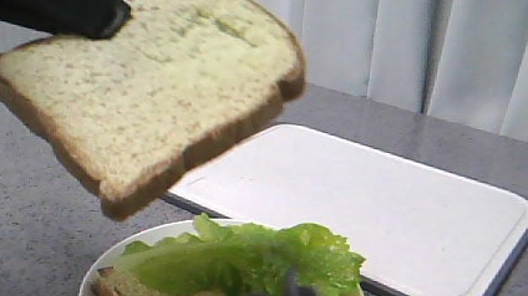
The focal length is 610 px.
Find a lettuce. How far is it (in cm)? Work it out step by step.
Location: (238, 260)
Edges: (123, 252), (359, 271)
Apparent size = sqrt((359 - 123)^2 + (271 - 252)^2) = 237 px
Real size ≈ 15.7 cm
Depth = focal length * real size / apparent size = 610 * 15.7 / 237 = 40.4 cm
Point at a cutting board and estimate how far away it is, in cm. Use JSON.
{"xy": [440, 235], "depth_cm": 52.2}
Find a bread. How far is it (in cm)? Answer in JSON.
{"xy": [136, 107], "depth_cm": 28.3}
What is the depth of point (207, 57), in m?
0.309
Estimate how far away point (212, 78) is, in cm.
30.0
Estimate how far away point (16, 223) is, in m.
0.493
